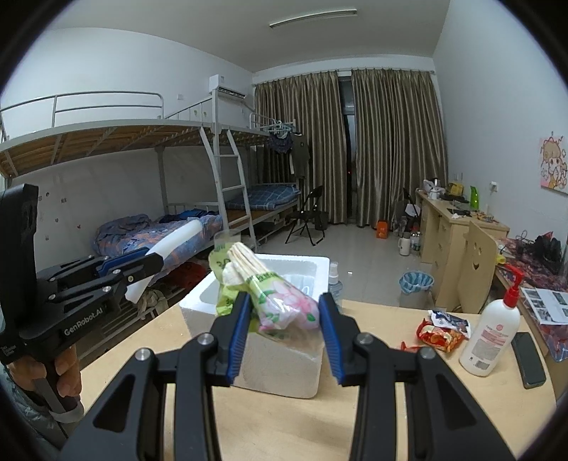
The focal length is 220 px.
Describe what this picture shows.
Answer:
A robot gripper holds a green and pink plastic packet by a white bin on a wooden table, in a room with bunk beds, desks and long curtains.
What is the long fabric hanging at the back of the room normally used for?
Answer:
It is used to cover a window or doorway and block out light.
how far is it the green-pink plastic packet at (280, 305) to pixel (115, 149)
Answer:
2.32 meters.
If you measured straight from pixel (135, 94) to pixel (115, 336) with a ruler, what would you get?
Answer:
2.44 meters.
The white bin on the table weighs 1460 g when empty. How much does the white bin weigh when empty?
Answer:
1460 g.
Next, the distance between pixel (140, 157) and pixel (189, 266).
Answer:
1.38 meters.
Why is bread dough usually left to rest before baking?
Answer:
Resting gives the yeast time to make gas so that the dough rises.
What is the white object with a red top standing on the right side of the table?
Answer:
It is a pump bottle.
